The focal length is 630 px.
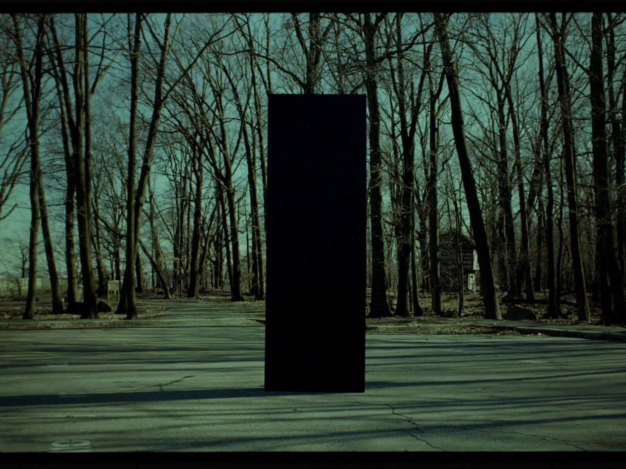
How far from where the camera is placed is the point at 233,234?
32.1 m

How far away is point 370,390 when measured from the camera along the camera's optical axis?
7.35 metres

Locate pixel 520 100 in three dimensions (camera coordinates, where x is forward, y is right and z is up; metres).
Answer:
(26.72, 8.90, 5.74)

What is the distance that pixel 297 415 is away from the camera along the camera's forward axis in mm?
5904

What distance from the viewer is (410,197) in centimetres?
2242

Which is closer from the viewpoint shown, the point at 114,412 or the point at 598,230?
the point at 114,412

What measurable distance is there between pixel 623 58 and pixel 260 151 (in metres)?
18.5

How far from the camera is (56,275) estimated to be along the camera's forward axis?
2058 cm

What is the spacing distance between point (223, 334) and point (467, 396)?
29.5 ft

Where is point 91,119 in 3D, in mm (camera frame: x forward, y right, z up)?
(23749, -8342, 4344)

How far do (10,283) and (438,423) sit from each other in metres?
27.7

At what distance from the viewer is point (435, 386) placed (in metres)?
7.62

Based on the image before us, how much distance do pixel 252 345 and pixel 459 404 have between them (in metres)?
6.57

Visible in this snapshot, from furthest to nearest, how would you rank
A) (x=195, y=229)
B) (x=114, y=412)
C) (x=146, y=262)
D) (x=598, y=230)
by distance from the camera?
(x=146, y=262) → (x=195, y=229) → (x=598, y=230) → (x=114, y=412)

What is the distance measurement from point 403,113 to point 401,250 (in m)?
5.07

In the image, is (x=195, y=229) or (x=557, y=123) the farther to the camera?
(x=195, y=229)

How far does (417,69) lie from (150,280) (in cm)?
4007

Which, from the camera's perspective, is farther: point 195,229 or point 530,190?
point 195,229

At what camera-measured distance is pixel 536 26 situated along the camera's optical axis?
23051 millimetres

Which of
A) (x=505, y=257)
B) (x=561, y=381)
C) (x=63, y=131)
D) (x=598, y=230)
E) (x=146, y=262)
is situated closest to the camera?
(x=561, y=381)

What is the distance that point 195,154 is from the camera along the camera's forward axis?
3595 centimetres

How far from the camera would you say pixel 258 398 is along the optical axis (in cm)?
678

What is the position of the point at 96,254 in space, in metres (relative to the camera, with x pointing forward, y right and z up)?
(34.26, -11.79, -1.08)
